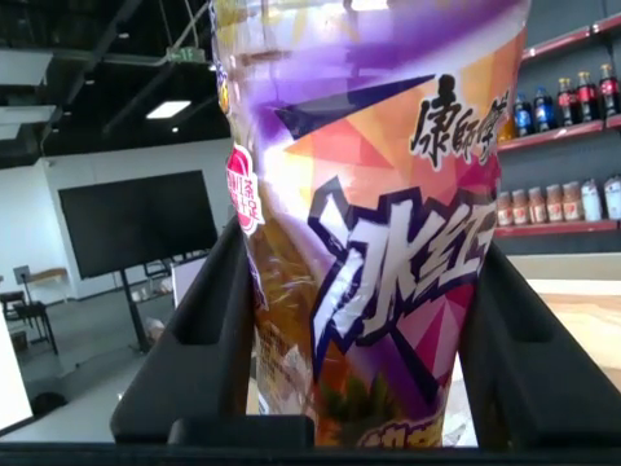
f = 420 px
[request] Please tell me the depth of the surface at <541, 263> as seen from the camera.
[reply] approx. 66.3 cm
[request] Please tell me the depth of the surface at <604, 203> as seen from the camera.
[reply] approx. 185.8 cm
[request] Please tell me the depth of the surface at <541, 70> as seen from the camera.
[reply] approx. 196.4 cm
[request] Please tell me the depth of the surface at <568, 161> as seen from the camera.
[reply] approx. 208.3 cm
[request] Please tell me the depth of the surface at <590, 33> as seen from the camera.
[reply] approx. 168.3 cm
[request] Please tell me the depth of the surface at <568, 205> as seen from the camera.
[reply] approx. 188.3 cm
